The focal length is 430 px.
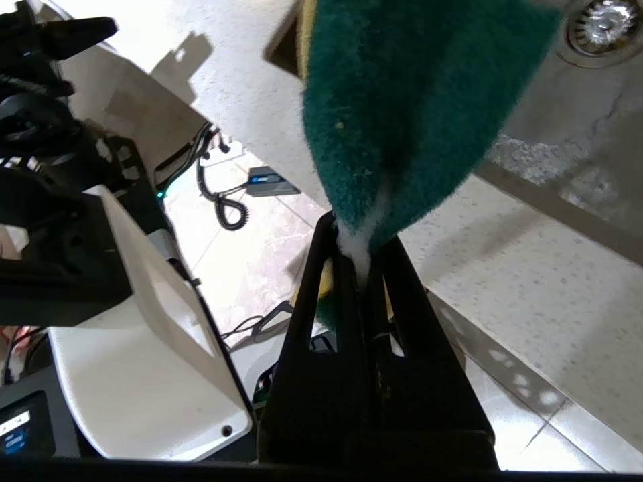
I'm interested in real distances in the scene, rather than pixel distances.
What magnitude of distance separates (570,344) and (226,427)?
347 mm

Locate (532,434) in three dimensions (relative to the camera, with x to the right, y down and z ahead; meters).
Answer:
(0.533, 0.489, 1.088)

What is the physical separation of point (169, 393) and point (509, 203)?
0.320m

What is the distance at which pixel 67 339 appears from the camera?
10.62 inches

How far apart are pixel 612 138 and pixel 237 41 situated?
0.482 metres

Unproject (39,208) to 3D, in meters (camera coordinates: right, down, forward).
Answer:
(-0.199, -0.023, 0.298)

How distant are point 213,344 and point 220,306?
47.98 inches

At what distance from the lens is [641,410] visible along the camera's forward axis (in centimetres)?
28.4

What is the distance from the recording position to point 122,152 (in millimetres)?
702

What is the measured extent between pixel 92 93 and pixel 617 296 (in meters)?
2.919

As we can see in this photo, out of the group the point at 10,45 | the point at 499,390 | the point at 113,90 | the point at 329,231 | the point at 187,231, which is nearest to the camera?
the point at 329,231

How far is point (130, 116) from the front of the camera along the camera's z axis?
2291 mm

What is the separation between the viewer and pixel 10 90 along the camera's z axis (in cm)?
48.4

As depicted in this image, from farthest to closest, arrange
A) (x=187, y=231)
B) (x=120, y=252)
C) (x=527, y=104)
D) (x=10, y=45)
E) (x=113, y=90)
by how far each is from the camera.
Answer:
(x=113, y=90), (x=187, y=231), (x=527, y=104), (x=10, y=45), (x=120, y=252)

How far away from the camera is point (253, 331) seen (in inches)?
50.32

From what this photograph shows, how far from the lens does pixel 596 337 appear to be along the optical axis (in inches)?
12.00

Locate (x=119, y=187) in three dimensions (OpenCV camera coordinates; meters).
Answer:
(-0.316, -0.083, 0.664)

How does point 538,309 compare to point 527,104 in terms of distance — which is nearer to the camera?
point 538,309

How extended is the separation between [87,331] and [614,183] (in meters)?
0.557

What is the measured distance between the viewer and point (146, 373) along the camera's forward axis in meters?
0.312

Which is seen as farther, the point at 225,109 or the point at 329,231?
the point at 225,109

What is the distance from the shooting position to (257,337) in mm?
1248
